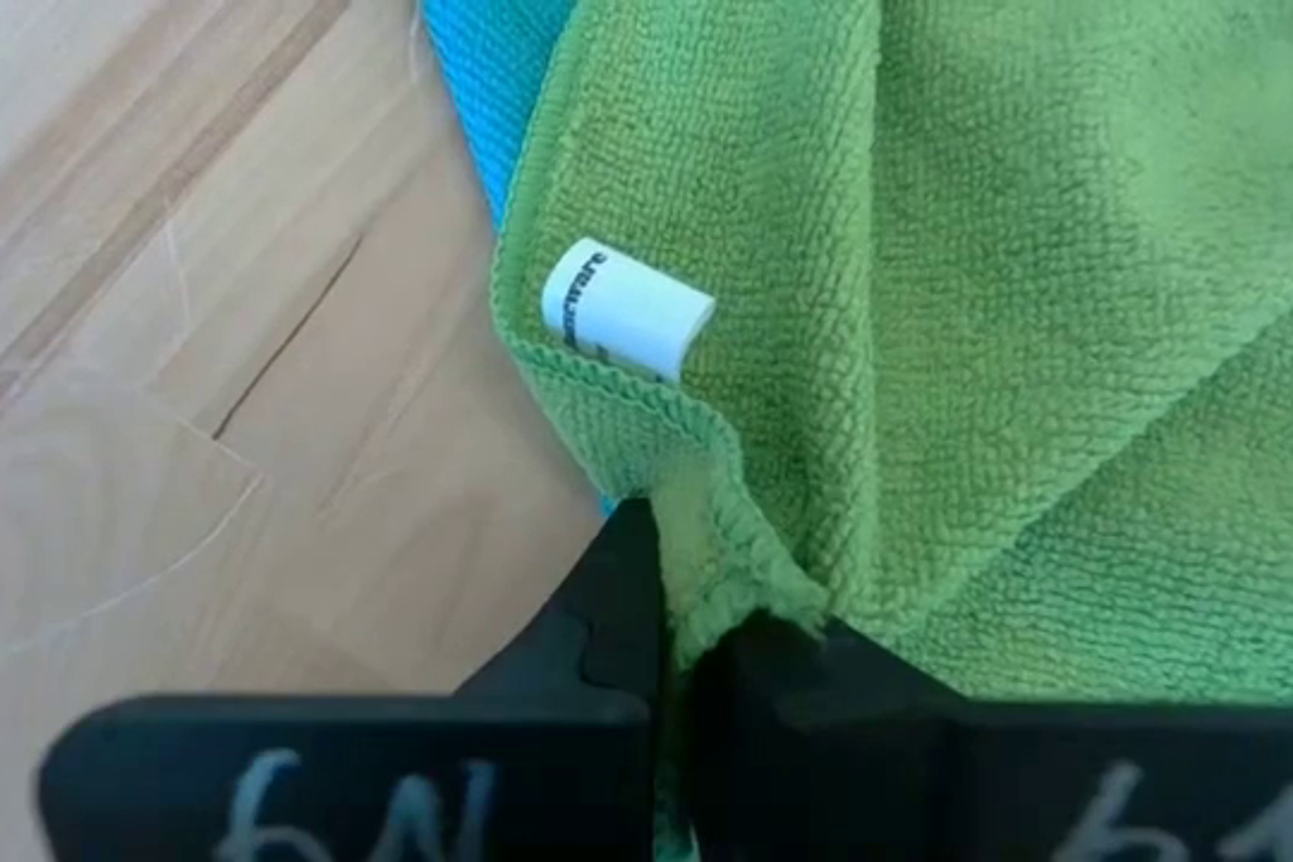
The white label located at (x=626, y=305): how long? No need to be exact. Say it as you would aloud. Two centimetres
